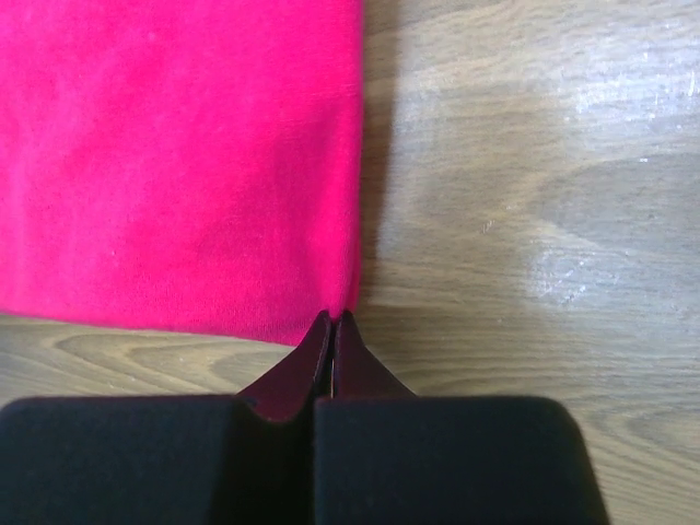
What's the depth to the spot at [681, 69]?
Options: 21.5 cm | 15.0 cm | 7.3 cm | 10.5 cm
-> 10.5 cm
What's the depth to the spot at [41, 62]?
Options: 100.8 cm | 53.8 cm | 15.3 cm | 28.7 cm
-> 15.3 cm
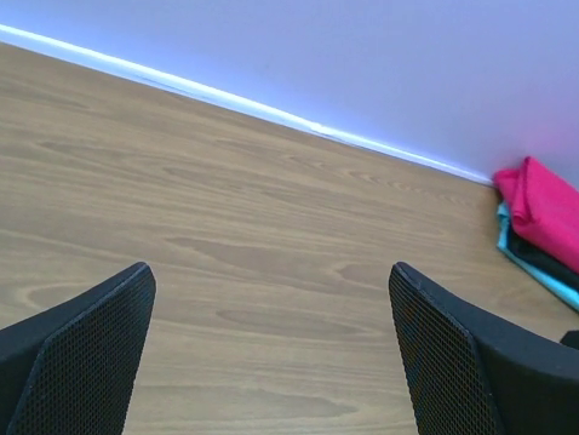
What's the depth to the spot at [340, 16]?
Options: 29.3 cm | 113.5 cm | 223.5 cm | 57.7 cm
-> 57.7 cm
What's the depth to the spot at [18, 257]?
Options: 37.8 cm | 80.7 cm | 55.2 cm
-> 37.8 cm
